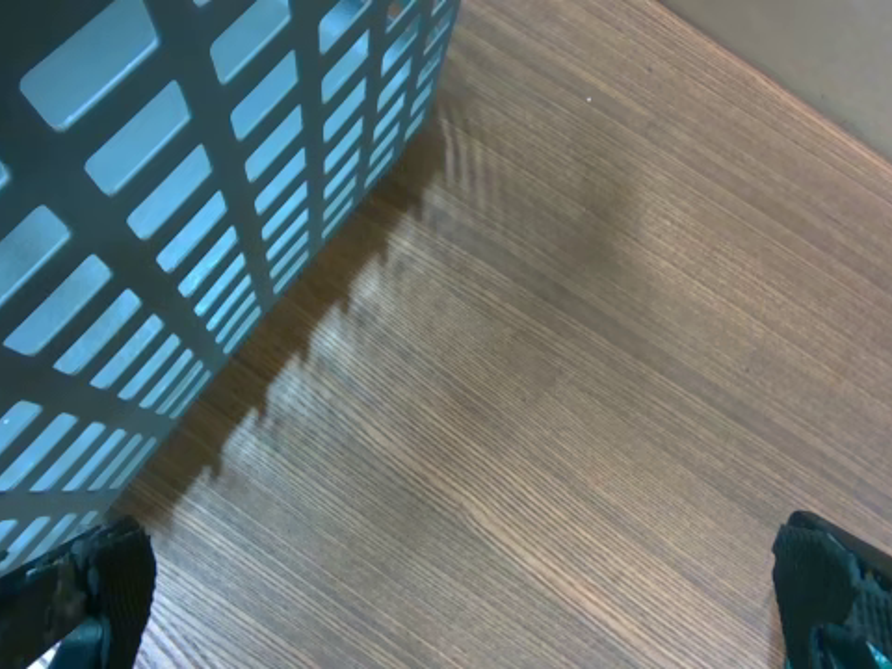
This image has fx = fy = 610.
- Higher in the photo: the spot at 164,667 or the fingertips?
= the fingertips
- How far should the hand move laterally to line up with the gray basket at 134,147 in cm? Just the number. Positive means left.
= +6.9
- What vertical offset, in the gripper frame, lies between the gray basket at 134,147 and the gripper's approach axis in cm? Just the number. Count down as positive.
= -5.3
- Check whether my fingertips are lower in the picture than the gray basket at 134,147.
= yes
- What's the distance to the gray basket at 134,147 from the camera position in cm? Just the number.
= 12.5
